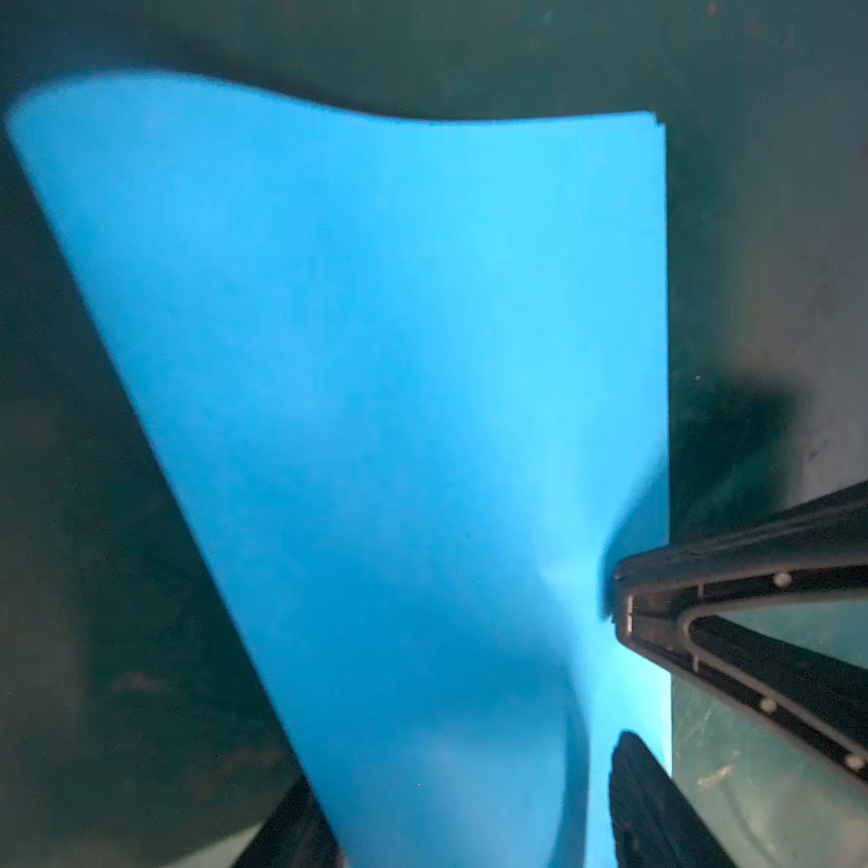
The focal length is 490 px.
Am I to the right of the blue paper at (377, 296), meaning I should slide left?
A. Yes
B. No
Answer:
A
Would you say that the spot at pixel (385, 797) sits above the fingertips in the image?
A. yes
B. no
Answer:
B
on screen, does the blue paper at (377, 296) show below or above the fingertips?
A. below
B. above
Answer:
B
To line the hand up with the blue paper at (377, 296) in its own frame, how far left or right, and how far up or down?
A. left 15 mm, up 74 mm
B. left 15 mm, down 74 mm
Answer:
A
